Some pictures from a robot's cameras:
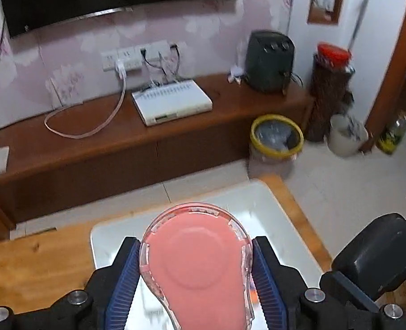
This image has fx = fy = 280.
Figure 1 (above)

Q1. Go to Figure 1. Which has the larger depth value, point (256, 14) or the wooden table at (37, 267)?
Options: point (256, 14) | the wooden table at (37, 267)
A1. point (256, 14)

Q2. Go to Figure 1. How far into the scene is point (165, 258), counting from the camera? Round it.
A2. 0.1 meters

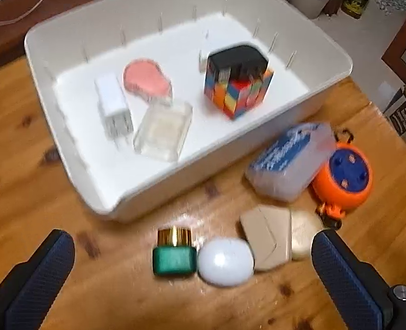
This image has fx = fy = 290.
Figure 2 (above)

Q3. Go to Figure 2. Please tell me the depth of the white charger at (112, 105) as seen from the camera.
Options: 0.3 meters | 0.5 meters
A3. 0.3 meters

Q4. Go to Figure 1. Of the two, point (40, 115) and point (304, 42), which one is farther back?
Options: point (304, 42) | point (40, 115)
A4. point (304, 42)

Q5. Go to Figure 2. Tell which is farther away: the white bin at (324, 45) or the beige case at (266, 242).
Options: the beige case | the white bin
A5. the white bin

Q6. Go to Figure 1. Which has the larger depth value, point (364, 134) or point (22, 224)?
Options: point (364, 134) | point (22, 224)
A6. point (364, 134)

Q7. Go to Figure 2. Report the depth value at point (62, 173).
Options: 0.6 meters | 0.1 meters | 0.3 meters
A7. 0.3 meters

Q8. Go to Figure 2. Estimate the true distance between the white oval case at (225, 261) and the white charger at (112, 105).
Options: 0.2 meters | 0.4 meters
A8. 0.2 meters

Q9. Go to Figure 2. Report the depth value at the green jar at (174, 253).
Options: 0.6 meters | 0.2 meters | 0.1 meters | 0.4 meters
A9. 0.2 meters

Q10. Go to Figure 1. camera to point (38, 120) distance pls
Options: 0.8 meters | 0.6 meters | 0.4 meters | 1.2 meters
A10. 1.2 meters

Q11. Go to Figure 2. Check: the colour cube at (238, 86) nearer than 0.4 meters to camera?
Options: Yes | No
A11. Yes

